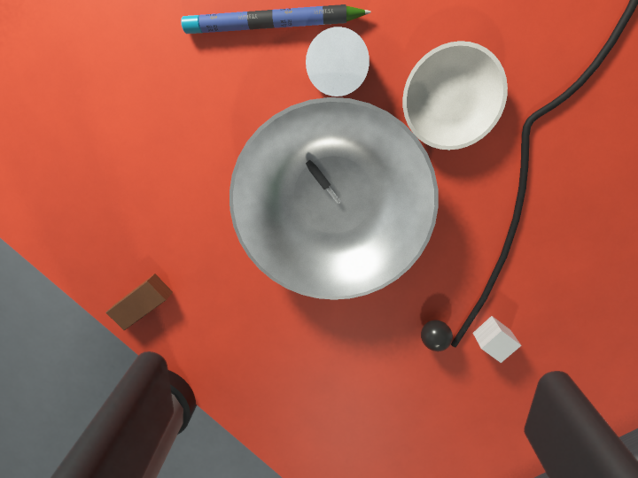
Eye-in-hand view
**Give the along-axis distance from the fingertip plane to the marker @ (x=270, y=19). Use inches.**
around 10.0 in

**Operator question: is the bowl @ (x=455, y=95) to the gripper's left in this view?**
no

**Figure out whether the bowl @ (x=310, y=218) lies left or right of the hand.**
left

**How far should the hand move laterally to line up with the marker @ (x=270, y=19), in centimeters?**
left by 5.4 cm

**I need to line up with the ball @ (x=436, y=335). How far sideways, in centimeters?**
right by 9.5 cm

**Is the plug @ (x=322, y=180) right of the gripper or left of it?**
left

